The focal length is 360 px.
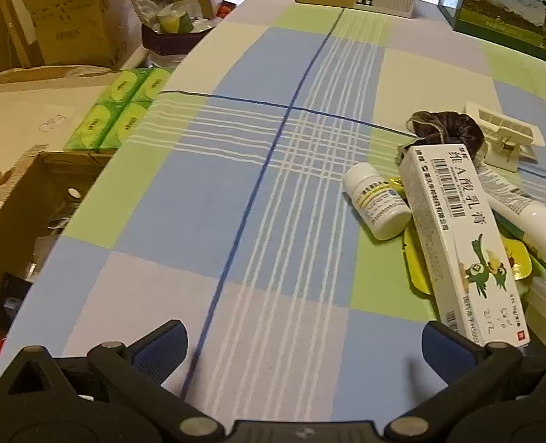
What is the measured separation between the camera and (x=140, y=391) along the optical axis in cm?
7.0

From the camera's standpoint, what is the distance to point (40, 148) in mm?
691

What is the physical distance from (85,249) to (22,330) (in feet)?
0.222

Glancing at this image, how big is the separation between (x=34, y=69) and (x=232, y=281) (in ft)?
3.764

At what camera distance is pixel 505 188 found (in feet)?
0.703

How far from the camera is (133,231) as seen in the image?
0.219 m

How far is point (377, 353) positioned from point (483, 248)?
3.11 inches

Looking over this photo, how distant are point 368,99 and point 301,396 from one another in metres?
0.264

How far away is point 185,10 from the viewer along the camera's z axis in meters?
0.864

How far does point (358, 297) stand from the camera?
7.64 inches

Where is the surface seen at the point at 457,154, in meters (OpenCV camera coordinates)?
(0.108, -0.041, 0.190)

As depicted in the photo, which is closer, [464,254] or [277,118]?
[464,254]

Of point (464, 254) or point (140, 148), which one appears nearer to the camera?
point (464, 254)

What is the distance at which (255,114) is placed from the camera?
29.4cm

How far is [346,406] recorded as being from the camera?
0.512 ft

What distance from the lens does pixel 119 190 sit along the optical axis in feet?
0.791

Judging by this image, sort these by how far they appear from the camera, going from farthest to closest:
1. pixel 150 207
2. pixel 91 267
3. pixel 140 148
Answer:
pixel 140 148
pixel 150 207
pixel 91 267

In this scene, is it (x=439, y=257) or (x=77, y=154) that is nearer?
(x=439, y=257)

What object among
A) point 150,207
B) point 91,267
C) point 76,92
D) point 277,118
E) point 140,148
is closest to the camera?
point 91,267

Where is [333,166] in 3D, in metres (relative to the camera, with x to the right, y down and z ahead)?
(0.044, -0.041, 0.260)

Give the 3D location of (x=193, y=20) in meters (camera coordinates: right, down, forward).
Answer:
(-0.235, -0.569, 0.889)

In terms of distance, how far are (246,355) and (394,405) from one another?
3.13 inches
